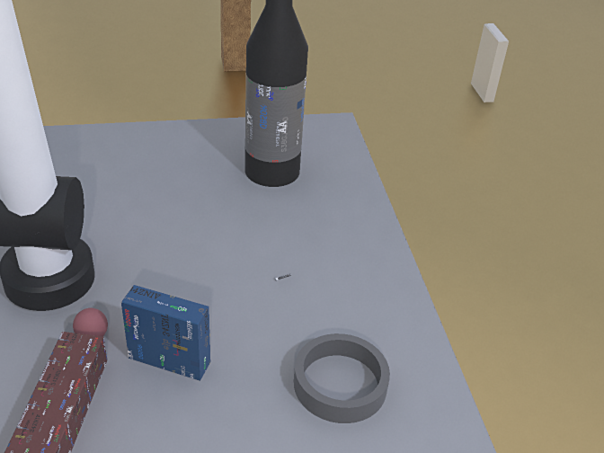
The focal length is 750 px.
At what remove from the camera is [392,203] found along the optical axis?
2.152 meters

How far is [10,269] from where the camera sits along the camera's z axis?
79.8cm

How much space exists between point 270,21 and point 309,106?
168.9cm

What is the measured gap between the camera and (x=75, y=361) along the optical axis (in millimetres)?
702

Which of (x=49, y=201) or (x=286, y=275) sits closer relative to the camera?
(x=49, y=201)

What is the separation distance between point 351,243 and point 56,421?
41.7 centimetres

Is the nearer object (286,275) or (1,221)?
(1,221)

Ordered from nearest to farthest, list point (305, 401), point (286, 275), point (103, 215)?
point (305, 401) < point (286, 275) < point (103, 215)

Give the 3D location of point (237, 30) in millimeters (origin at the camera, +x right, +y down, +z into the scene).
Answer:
(-226, -691, 2617)

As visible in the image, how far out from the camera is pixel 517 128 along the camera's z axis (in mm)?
2513

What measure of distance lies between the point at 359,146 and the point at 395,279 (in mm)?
279

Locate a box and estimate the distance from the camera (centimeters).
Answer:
(167,332), 71.0 centimeters

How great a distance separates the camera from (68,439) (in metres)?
0.657

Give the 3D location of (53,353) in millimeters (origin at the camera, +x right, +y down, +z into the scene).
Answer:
(-239, 123, 708)

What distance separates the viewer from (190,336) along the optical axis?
2.306 feet

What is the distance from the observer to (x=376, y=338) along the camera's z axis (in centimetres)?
80.1

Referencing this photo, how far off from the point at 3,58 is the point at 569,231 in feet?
5.877

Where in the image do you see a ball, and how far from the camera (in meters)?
(90, 323), 0.749 meters

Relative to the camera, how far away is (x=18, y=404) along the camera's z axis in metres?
0.704
